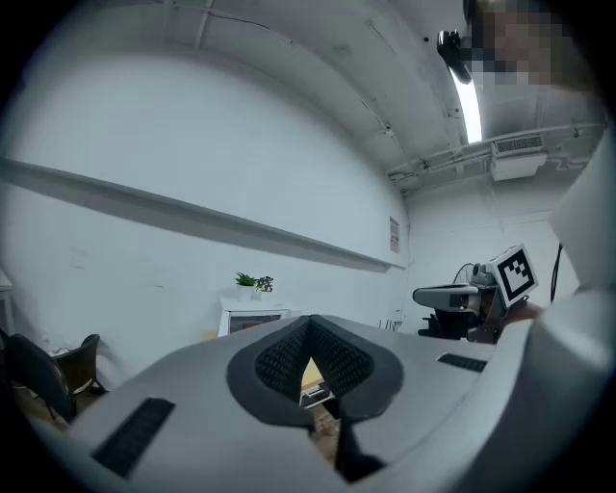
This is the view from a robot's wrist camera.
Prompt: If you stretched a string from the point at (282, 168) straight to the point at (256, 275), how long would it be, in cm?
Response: 82.2 centimeters

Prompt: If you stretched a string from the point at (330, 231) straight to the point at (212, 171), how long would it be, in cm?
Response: 99.8 centimeters

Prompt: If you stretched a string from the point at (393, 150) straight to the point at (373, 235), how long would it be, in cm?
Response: 139.5 centimeters

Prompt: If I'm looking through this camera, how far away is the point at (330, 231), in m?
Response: 1.273 meters

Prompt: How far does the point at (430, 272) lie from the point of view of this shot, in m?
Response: 2.214 meters

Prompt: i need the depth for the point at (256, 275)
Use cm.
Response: 100.8 centimeters

